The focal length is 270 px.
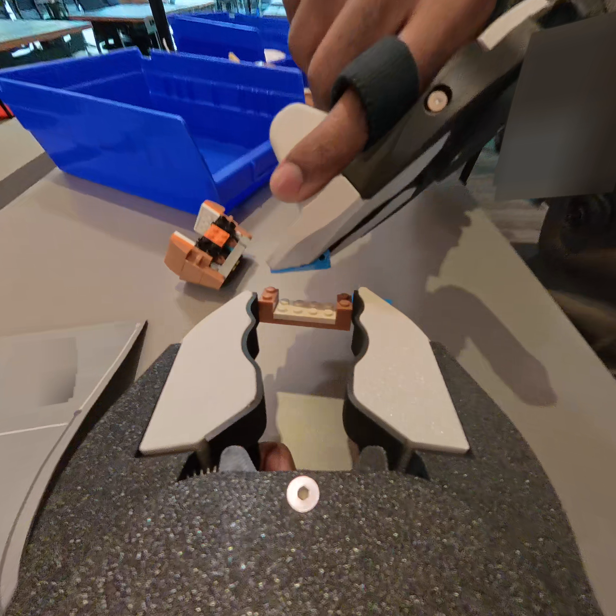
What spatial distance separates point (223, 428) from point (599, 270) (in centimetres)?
28.8

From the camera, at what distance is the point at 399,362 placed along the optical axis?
83 mm

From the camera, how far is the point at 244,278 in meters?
0.247

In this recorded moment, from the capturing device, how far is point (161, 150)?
251mm

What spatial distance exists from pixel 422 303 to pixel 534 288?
4.36 inches

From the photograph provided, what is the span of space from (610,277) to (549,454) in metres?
0.142

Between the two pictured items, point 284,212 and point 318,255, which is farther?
point 284,212

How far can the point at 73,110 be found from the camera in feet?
0.862

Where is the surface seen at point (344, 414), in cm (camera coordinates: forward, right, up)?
(7.7, 1.1, -3.1)

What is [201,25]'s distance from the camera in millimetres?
607

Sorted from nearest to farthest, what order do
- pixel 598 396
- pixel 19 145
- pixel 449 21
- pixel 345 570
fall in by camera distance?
pixel 345 570 < pixel 449 21 < pixel 598 396 < pixel 19 145

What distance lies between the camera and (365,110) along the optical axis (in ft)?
0.327

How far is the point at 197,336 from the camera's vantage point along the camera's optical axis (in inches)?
3.70

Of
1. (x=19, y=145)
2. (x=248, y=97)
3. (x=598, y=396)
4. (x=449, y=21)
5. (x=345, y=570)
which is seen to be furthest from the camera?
(x=19, y=145)

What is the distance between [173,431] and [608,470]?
0.233m

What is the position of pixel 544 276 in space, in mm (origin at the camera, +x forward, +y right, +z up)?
(259, 226, 31)

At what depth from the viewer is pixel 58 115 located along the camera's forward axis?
278 mm

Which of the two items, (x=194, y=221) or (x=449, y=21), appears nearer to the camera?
(x=449, y=21)

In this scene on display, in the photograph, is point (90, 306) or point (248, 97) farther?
point (248, 97)

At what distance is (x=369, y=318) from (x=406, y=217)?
0.260 meters

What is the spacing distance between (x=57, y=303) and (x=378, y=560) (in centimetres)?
28.7

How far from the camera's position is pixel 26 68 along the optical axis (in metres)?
0.310

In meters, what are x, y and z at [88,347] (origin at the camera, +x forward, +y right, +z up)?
(0.186, -0.153, -0.027)
